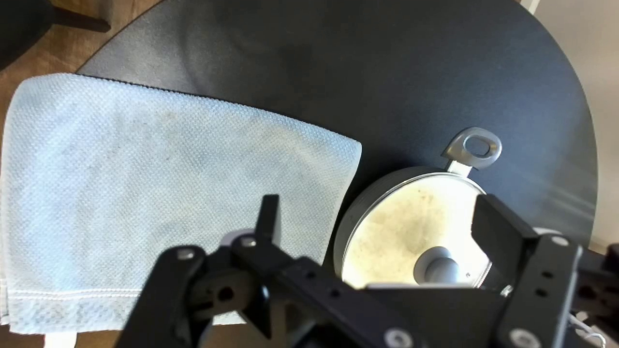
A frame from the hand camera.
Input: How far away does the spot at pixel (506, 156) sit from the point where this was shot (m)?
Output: From the lens, the spot at pixel (506, 156) is about 0.613 metres away.
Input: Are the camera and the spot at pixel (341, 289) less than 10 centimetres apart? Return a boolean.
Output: True
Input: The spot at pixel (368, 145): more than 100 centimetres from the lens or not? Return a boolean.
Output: False
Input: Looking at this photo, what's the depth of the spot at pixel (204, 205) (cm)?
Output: In this image, the depth of the spot at pixel (204, 205) is roughly 48.0 centimetres.
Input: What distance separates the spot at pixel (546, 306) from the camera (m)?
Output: From where the picture was taken, the spot at pixel (546, 306) is about 0.080 metres away.
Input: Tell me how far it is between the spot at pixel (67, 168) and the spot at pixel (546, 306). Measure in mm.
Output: The straight-line distance between the spot at pixel (67, 168) and the spot at pixel (546, 306) is 484 millimetres.
